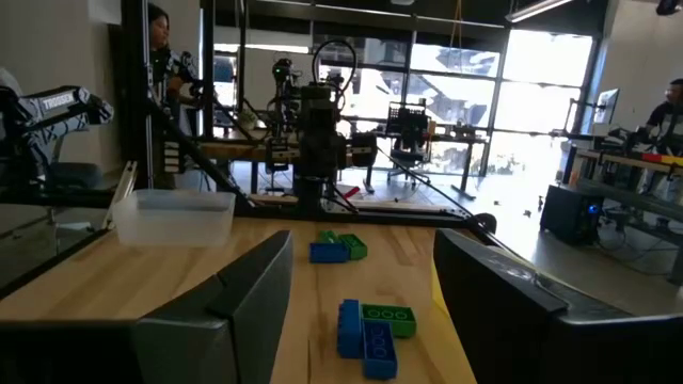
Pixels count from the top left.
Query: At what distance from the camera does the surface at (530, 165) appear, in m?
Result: 4.47 m
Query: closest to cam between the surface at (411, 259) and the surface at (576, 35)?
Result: the surface at (411, 259)
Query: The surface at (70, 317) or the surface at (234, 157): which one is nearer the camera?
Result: the surface at (70, 317)
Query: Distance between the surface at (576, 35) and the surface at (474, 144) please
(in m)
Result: 1.94 m
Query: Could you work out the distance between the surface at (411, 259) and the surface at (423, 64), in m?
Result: 4.51 m
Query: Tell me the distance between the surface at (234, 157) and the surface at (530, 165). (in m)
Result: 4.07 m
